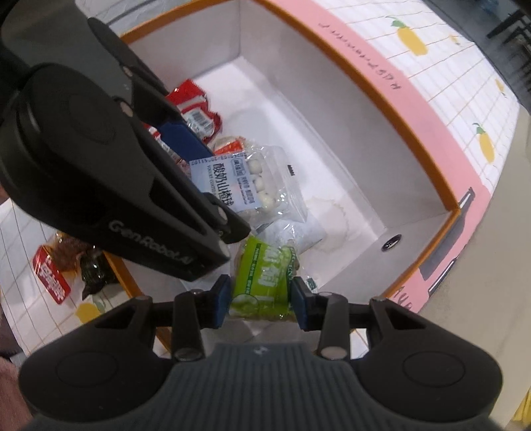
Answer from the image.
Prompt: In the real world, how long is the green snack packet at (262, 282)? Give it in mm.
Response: 43 mm

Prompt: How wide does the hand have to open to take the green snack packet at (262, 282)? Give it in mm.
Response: 28 mm

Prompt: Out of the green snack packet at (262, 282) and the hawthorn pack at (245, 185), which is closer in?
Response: the green snack packet

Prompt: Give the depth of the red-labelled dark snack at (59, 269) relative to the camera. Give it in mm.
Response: 199 mm

